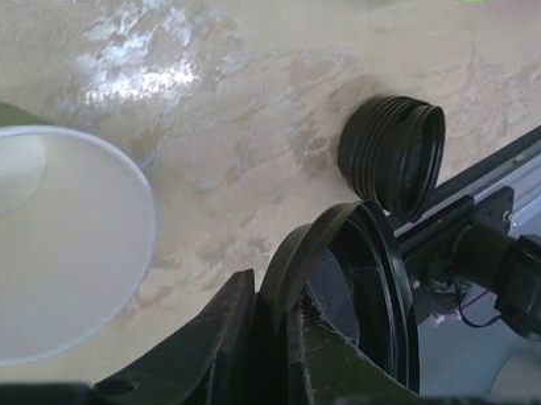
Question: What's the lateral misalignment of the black lid at x=350, y=294 relative to the jaws?
A. right 3 cm
B. left 3 cm
Answer: A

Question: camera to the black lid at x=350, y=294 distance pls
A. 61 cm
B. 33 cm
C. 113 cm
D. 18 cm
Answer: D

Question: What is the separation between the fingertips and the lidless cup at x=15, y=248?
A. 37 cm
B. 16 cm
C. 24 cm
Answer: B

